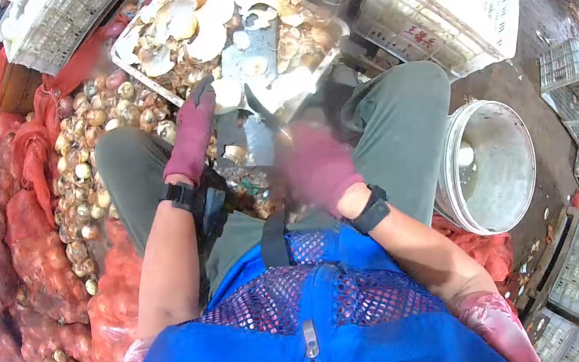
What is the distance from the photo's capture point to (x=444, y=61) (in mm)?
485

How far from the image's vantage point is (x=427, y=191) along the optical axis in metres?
0.33

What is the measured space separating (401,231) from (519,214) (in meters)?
0.44

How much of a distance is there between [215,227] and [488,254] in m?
0.84

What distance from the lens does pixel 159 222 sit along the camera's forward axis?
298 mm

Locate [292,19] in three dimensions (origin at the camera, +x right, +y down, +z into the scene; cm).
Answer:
(0.0, -34.6, 45.8)

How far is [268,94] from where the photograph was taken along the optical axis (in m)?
0.44

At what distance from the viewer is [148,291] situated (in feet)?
0.83

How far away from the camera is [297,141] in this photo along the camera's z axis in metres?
0.34

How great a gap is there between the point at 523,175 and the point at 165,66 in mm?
904

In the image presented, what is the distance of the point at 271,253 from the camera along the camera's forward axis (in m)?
0.29

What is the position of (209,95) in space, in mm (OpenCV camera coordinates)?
(-126, -133, 362)

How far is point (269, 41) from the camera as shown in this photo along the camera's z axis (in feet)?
1.46

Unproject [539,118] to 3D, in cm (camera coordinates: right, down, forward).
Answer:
(113.6, -30.3, 68.9)

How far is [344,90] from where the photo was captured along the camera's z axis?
2.185 feet

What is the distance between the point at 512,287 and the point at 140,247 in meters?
1.35

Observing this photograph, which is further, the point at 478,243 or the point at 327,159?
the point at 478,243

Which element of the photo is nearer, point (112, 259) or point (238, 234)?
point (238, 234)

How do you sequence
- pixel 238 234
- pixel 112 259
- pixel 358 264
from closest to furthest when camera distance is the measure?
pixel 358 264 < pixel 238 234 < pixel 112 259

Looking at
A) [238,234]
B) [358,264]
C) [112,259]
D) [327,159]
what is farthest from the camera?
[112,259]

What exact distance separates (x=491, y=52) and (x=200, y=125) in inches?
22.88

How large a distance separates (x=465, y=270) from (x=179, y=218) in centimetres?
37.5

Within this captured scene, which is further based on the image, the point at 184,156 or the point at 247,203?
the point at 247,203
